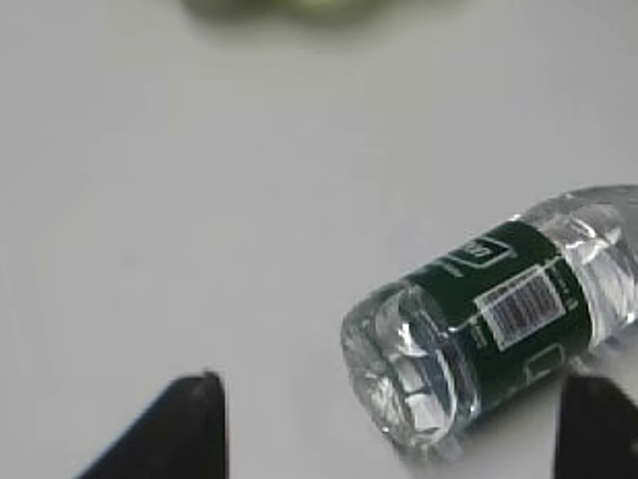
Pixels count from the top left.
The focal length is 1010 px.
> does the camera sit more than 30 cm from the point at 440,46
yes
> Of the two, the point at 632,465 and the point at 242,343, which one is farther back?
When the point at 632,465 and the point at 242,343 are compared by camera distance, the farther is the point at 242,343.
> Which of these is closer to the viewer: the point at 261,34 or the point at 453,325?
Of the point at 261,34 and the point at 453,325, the shallower in depth is the point at 453,325.
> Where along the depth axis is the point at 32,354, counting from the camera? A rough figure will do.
The camera sees the point at 32,354 at a depth of 42 cm.
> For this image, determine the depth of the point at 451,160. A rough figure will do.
From the viewpoint of this photo, the point at 451,160 is 49 cm away.
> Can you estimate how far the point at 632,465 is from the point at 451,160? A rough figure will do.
A straight line from the point at 451,160 to the point at 632,465 would be 40 cm long.
